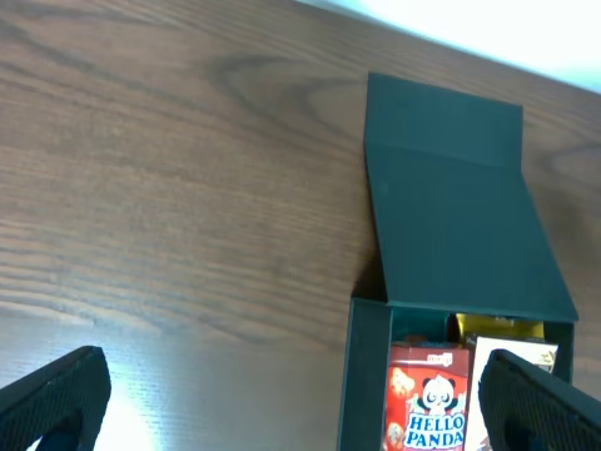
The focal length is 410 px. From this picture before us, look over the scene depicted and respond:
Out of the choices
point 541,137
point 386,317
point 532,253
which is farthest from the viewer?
point 541,137

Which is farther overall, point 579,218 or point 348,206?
point 579,218

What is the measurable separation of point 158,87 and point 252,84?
0.297 ft

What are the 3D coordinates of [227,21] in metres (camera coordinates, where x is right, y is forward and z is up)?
(-0.074, 0.405, 0.204)

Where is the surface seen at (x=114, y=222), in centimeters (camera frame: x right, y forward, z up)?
(-16.8, 36.3, 0.3)

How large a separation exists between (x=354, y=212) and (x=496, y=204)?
153 millimetres

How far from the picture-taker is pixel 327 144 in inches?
16.66

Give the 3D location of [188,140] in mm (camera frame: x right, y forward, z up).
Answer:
(-107, 386, 81)

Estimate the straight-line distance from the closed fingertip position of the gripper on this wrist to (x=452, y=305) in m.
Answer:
0.30

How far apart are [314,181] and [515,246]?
0.21 m

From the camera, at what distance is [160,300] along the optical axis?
1.208ft

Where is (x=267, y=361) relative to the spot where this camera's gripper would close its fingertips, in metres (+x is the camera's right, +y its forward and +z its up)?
(-0.029, 0.294, -0.097)

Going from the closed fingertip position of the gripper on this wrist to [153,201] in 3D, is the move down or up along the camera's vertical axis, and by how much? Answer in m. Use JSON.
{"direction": "up", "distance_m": 0.056}

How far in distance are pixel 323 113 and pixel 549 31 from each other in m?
0.27

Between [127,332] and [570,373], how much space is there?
414 millimetres

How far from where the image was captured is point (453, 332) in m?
0.39

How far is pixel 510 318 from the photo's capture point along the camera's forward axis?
0.39 m

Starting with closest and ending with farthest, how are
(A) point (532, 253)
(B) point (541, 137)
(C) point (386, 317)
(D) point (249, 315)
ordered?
(C) point (386, 317) < (D) point (249, 315) < (A) point (532, 253) < (B) point (541, 137)

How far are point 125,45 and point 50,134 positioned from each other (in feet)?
0.35

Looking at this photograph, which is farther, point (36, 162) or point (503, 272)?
point (503, 272)

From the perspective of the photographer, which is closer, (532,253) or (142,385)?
(142,385)

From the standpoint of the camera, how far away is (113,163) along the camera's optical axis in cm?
36.7

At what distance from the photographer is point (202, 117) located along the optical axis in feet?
1.28

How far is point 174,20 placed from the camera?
15.43 inches

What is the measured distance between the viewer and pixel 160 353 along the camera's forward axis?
1.197 ft

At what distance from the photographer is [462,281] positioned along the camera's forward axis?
372 millimetres

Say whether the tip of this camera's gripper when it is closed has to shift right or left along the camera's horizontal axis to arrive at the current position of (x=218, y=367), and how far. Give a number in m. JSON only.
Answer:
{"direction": "left", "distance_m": 0.073}
